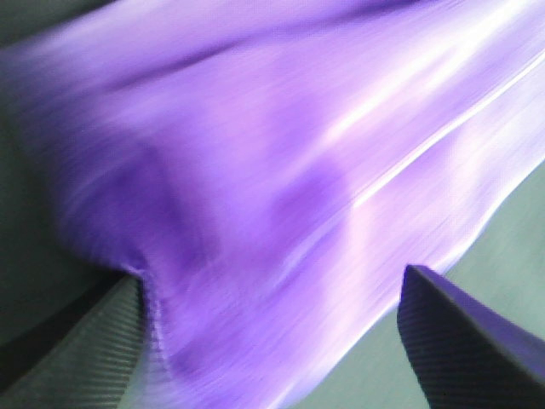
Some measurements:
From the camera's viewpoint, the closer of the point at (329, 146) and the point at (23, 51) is the point at (23, 51).
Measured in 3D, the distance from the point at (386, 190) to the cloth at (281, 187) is 2.0 inches.
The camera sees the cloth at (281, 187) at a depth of 5.1 inches.
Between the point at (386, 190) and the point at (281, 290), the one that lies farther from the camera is the point at (386, 190).
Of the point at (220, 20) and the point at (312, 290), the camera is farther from the point at (312, 290).
